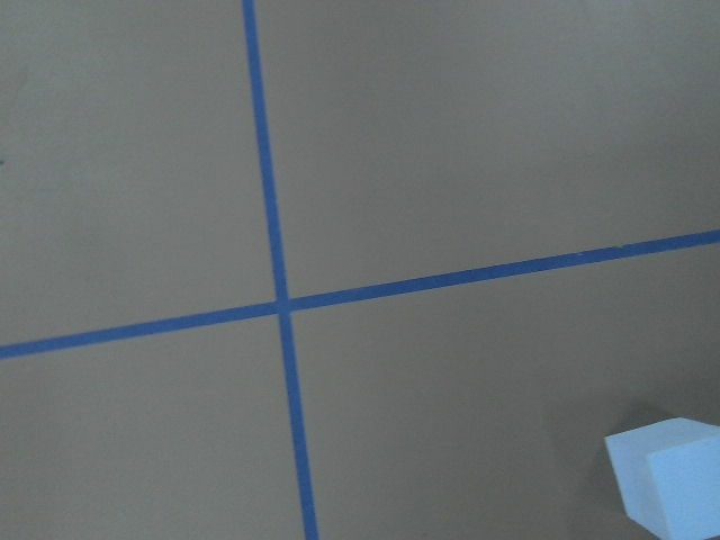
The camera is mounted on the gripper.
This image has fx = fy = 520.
depth at the surface at (619, 159) (cm): 41
the surface at (512, 172) depth estimate (cm): 41
the surface at (20, 291) depth estimate (cm): 41
line length the surface at (512, 172) to the surface at (665, 293) (cm): 15
depth at the surface at (596, 47) (cm): 42
distance from camera to the surface at (7, 289) (cm): 41
